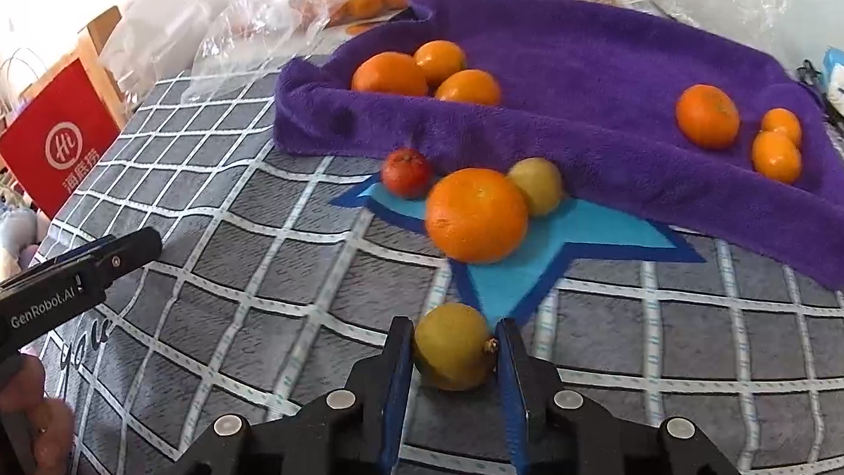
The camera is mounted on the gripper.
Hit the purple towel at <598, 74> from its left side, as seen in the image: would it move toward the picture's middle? No.
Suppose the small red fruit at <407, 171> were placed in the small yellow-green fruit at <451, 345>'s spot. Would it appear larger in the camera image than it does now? Yes.
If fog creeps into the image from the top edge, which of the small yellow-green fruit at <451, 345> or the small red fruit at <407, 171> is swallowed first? The small red fruit.
